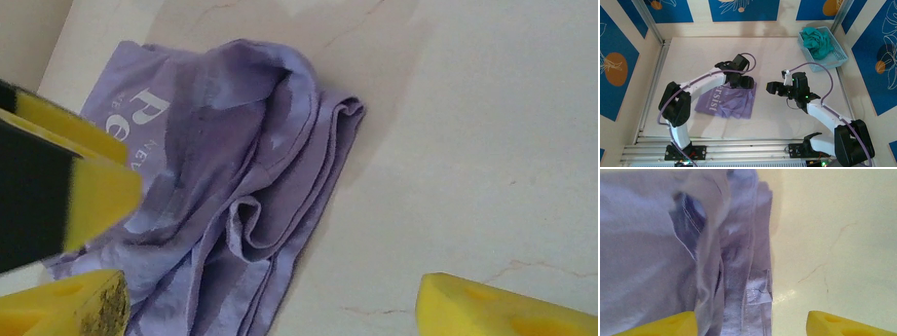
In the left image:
(1) How far forward until the jaws are level with the shirt near (238, 197)? [cm]
Solution: About 12.7 cm.
(2) Lateral offset direction of the black-and-yellow block near (33, 187) relative to the TCP: left or right?
Solution: Left.
(3) In order to align with the shirt near (238, 197), should the arm translate left or right?
Solution: Left.
